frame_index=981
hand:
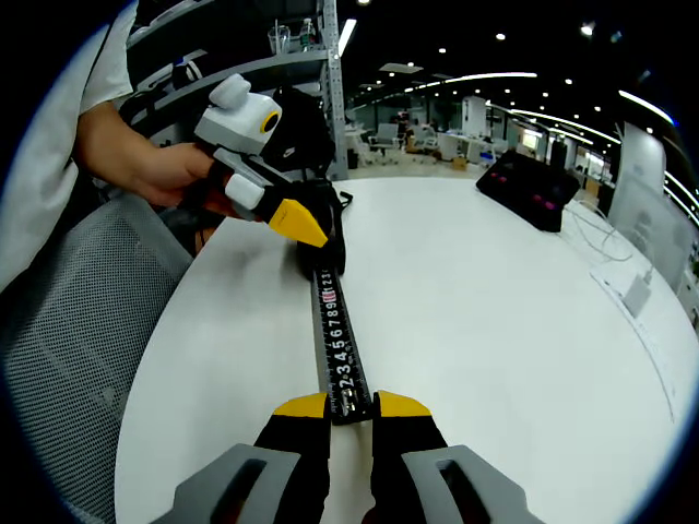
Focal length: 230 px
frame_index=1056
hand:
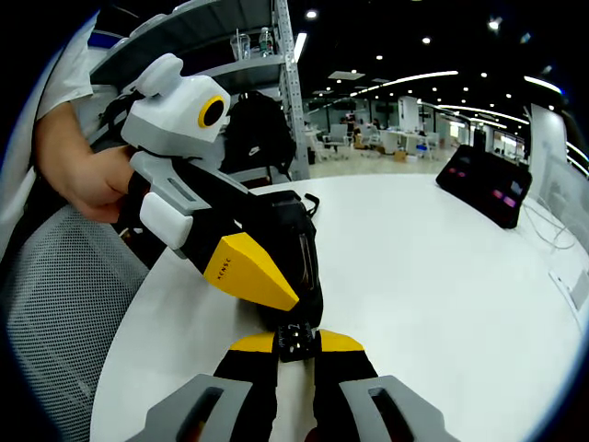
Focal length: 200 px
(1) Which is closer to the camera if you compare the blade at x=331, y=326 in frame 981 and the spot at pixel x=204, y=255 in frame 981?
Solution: The blade at x=331, y=326 in frame 981
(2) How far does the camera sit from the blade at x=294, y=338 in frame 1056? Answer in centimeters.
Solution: 10.9 cm
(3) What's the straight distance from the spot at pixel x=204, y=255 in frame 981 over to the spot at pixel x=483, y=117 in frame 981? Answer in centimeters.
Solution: 599.2 cm
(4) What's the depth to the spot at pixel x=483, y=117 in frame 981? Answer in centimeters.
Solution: 378.1 cm
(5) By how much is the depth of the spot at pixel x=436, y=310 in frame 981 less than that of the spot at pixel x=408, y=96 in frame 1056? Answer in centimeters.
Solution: 362.9 cm
